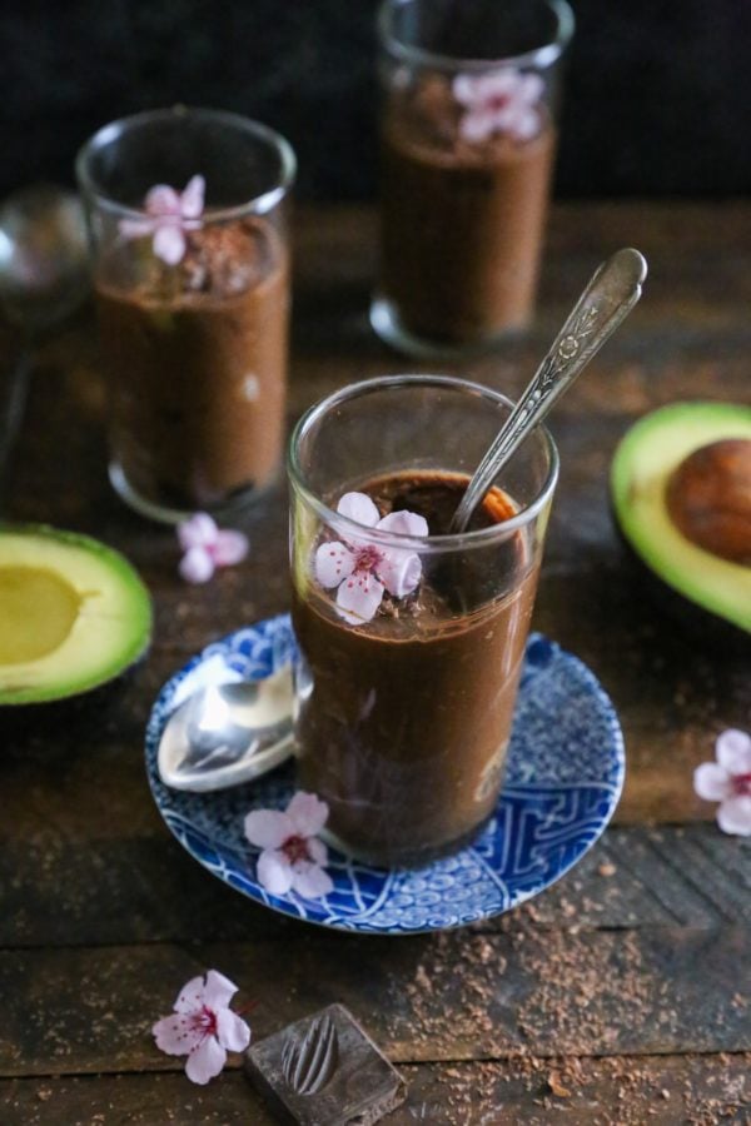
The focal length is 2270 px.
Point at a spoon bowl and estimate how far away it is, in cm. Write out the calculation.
Location: (228, 733)
Edges: (159, 775), (292, 696)
Apparent size = sqrt((292 - 159)^2 + (775 - 696)^2) = 155 px
Physical size ≈ 3.8 cm
Depth = focal length * physical size / apparent size = 2270 * 3.8 / 155 = 55.7 cm
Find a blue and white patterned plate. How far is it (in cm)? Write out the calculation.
Location: (462, 881)
Edges: (162, 810), (620, 791)
Apparent size = sqrt((620 - 162)^2 + (810 - 791)^2) = 458 px
Physical size ≈ 11.0 cm
Depth = focal length * physical size / apparent size = 2270 * 11.0 / 458 = 54.5 cm
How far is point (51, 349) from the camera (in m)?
0.719
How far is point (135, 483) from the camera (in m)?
0.650
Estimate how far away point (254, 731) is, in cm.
56.0
